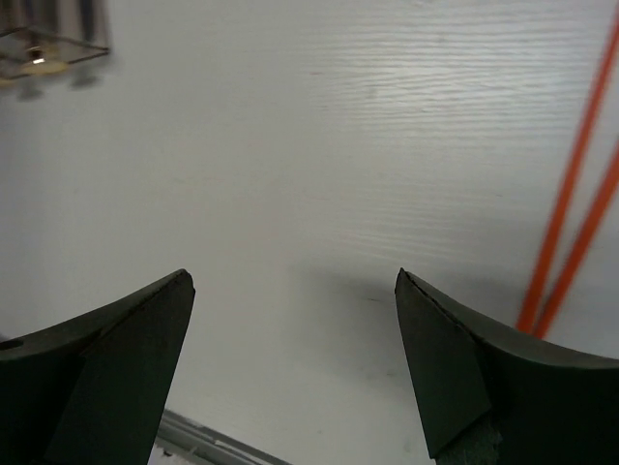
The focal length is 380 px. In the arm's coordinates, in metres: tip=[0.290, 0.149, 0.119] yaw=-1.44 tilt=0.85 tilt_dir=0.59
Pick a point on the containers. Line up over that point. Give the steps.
Containers: pixel (44, 44)
Going straight down, the gripper lands at: (374, 242)
Offset right in the picture: about -0.247 m
Offset up in the picture: about 0.140 m
Picture right, in the arm's axes = (cos(yaw), sin(yaw)) = (cos(-1.44), sin(-1.44)) = (0.130, -0.991)
Picture up, in the arm's axes = (-sin(yaw), cos(yaw)) = (0.991, 0.130)
Move = offset right * picture right + offset up * picture up = -0.247 * (0.130, -0.991) + 0.140 * (0.991, 0.130) = (0.107, 0.263) m
Target = tip + move = (0.290, 0.149) + (0.107, 0.263) = (0.397, 0.412) m
Distance to move = sqrt(0.107^2 + 0.263^2) = 0.284 m
Lined up before moving (within 0.02 m)? 0.284 >= 0.02, so no
